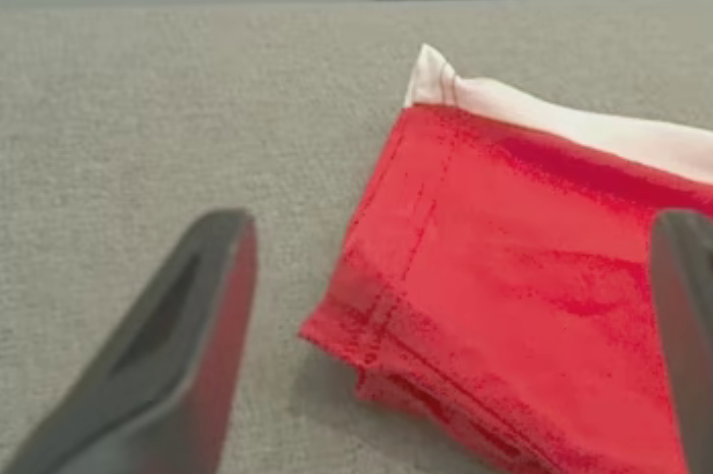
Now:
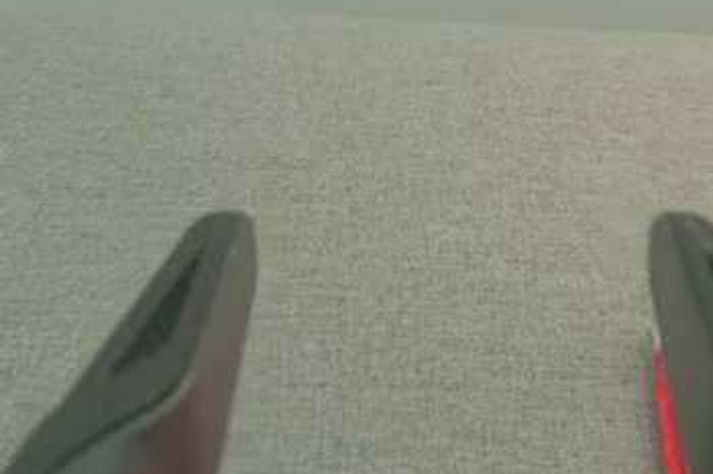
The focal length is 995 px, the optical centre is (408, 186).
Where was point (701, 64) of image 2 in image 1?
[219, 48]
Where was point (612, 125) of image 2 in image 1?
[94, 146]
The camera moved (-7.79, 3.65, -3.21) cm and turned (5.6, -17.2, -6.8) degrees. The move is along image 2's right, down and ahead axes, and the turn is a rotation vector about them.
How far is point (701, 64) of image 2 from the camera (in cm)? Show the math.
In image 1: (219, 48)
Lens distortion: small
Corrected for the turn = (219, 48) rotated by (-5.6, 17.2, 6.8) degrees = (532, 144)
Shift in x = 532 - 701 = -169 px
Pixels from centre = 532 - 408 = 124 px
Depth = (focal length * move right - pixels from centre * move ahead) / shift = (995 * (-7.79) - 124 * (-3.21)) / (-169) = (-7751.05 - (-398.04)) / (-169) = -7353.01 / (-169) = 43.5 cm
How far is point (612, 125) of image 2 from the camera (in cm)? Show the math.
In image 1: (94, 146)
Lens distortion: small
Corrected for the turn = (94, 146) rotated by (-5.6, 17.2, 6.8) degrees = (403, 226)
Shift in x = 403 - 612 = -209 px
Pixels from centre = 403 - 408 = -5 px
Depth = (focal length * move right - pixels from centre * move ahead) / shift = (995 * (-7.79) - (-5) * (-3.21)) / (-209) = (-7751.05 - 16.05) / (-209) = -7767.1 / (-209) = 37.2 cm
